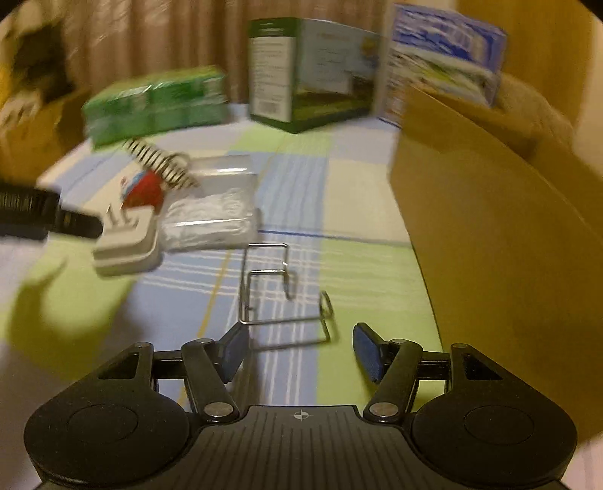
Looking through the camera, pixel x=275, y=291 is about 195 millimeters away.
From the camera's viewpoint, the closer of pixel x=215, y=206 and pixel x=204, y=146 is pixel x=215, y=206.
From the viewpoint of this photo, pixel x=193, y=383 is 68 millimeters away.
By my estimate, pixel x=249, y=348 is 160 millimeters from the camera.
Of pixel x=264, y=52 and pixel x=199, y=461, the camera is farther from pixel x=264, y=52.
From pixel x=275, y=291 to pixel x=249, y=348 it is 48 millimeters.
